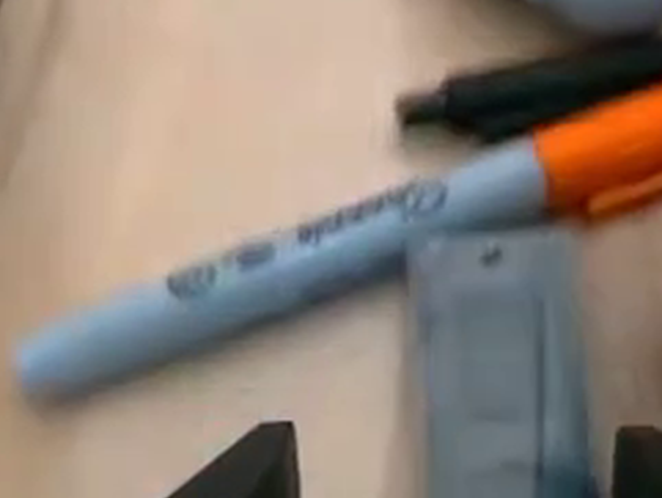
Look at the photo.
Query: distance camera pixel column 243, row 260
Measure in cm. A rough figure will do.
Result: 14
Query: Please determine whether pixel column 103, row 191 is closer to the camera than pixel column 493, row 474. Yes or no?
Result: no
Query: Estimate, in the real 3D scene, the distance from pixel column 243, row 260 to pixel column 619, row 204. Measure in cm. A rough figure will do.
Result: 6
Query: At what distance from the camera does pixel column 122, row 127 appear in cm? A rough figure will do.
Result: 16
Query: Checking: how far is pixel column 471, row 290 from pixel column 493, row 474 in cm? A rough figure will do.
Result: 3
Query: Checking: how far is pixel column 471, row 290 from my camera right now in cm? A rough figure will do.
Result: 14
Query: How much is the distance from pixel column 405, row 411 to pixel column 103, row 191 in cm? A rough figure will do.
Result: 7
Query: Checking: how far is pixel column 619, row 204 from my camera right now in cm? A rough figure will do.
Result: 15
